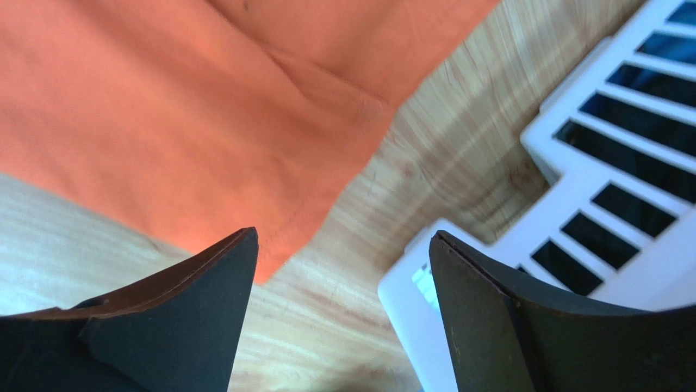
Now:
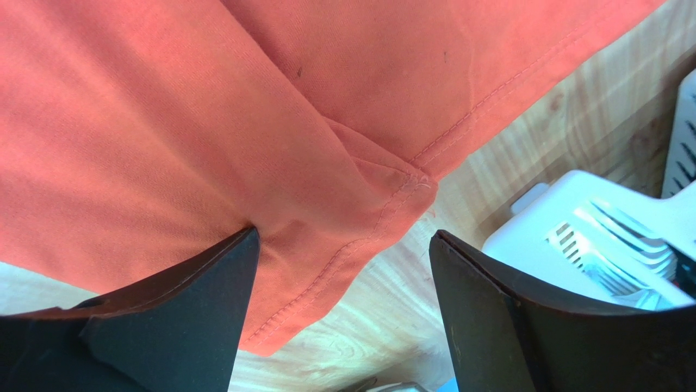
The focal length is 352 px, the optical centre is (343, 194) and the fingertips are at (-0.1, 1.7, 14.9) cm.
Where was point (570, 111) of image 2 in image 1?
[427, 172]
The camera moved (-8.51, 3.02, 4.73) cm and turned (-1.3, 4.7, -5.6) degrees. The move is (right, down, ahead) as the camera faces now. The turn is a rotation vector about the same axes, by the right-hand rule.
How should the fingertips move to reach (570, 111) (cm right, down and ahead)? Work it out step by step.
Same point in image 1: (427, 172)
Lens distortion: small
Corrected for the turn = (427, 172) rotated by (1.3, -4.7, 5.6) degrees = (399, 171)
Parallax in x = 399 - 570 = -171 px
Pixels from centre = 399 - 343 = 56 px
Depth = (focal length * move right - pixels from centre * move ahead) / parallax = (352 * (-8.51) - 56 * 4.73) / (-171) = (-2995.52 - 264.88) / (-171) = -3260.4 / (-171) = 19.1 cm
Right of the camera ~ 12.5 cm
Down from the camera ~ -4.6 cm
Offset = (right, down, depth) - fingertips = (12.5, -4.6, 19.1) - (-0.1, 1.7, 14.9) = (12.6, -6.3, 4.2) cm
Is that point where the fingertips would close? no
